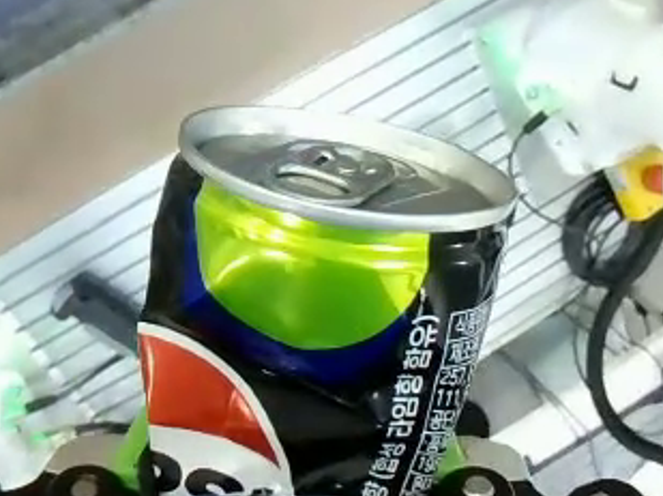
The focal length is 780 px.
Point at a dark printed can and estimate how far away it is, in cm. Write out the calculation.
Location: (322, 278)
Edge pixels: (141, 356), (454, 425)
Apparent size = sqrt((454 - 141)^2 + (425 - 356)^2) = 321 px
Physical size: about 5.1 cm
Depth = focal length * physical size / apparent size = 780 * 5.1 / 321 = 12.4 cm
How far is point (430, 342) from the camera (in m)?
0.112
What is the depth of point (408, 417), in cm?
11.5
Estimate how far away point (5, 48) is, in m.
0.564
